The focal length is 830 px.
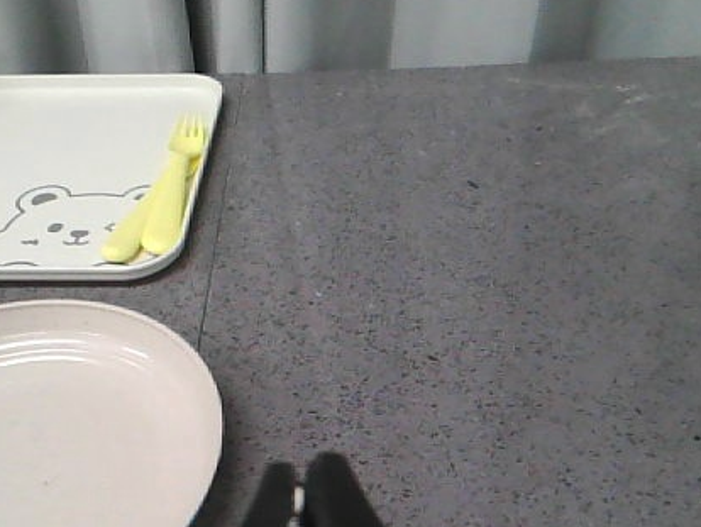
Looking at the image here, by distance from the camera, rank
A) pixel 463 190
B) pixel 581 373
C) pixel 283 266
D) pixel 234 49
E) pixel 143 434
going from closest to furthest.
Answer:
pixel 143 434 → pixel 581 373 → pixel 283 266 → pixel 463 190 → pixel 234 49

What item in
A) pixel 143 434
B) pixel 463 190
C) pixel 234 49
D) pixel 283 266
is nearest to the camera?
pixel 143 434

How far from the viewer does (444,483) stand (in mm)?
366

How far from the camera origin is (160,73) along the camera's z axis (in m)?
0.715

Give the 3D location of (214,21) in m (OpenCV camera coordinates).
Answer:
(-0.114, -0.202, 0.700)

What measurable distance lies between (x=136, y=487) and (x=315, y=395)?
0.097 m

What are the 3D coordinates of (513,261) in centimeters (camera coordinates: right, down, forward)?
(9.5, -0.1, 49.5)

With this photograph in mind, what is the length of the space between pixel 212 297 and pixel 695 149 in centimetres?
35.2

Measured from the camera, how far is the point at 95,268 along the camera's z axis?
1.549 ft

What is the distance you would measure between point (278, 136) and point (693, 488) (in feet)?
1.240

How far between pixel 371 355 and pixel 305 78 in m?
0.344

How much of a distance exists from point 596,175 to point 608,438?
0.236 m

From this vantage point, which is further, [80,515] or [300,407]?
[300,407]

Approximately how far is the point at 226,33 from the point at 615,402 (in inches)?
17.87

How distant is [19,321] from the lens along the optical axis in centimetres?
42.6

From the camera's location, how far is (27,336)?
16.77 inches

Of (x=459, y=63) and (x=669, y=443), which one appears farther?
(x=459, y=63)

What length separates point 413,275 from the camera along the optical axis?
1.593 ft

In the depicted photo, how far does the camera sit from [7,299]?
472mm

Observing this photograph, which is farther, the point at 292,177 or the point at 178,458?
the point at 292,177

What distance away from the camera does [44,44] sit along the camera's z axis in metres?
0.722

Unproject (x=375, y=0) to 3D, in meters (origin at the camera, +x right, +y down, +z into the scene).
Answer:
(0.020, -0.219, 0.711)

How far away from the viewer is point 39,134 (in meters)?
0.621
